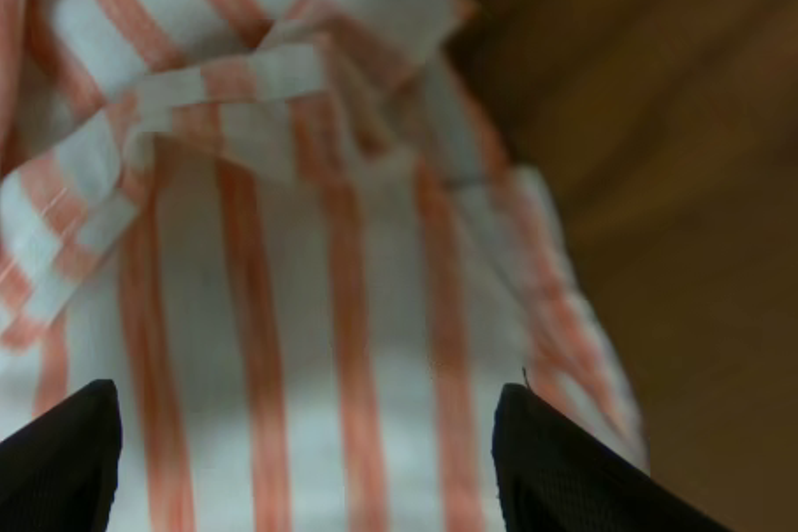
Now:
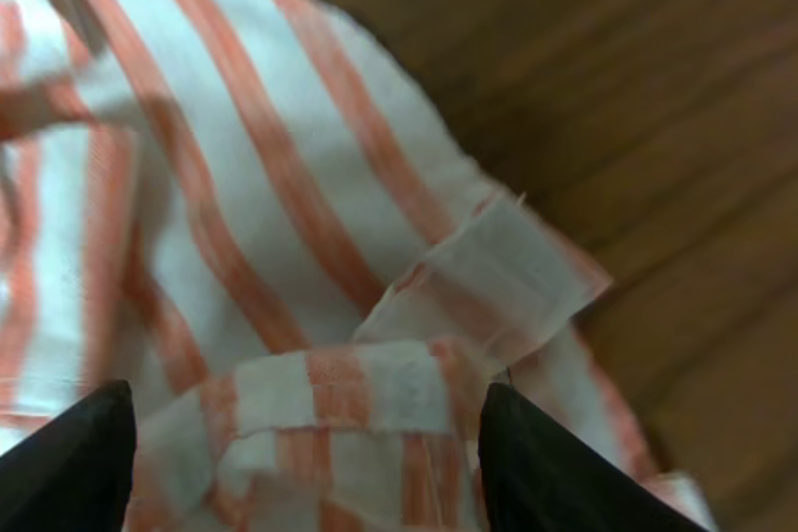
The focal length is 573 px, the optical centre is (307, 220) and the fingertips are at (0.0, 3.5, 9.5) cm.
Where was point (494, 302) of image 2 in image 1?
[373, 27]
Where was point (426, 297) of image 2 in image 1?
[312, 23]
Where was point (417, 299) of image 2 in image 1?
[304, 26]
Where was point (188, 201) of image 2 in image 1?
out of view
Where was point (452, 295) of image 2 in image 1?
[336, 21]
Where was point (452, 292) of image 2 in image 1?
[335, 17]
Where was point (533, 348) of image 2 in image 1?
[409, 72]
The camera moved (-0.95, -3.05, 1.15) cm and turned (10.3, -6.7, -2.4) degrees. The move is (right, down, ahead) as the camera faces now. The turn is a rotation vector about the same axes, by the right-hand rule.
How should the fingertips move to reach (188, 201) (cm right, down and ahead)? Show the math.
In image 1: out of view, so can't triangulate
Depth by eye ~ 14.0 cm
Right of the camera = (x - centre x) * depth / focal length = (188 - 307) * 14.0 / 573 = -2.9 cm
Down from the camera = (y - centre y) * depth / focal length = (201 - 220) * 14.0 / 573 = -0.5 cm
Offset = (right, down, depth) - fingertips = (-2.9, -0.5, 14.0) - (0.0, 3.5, 9.5) = (-2.9, -4.0, 4.5) cm
Between the fingers? no
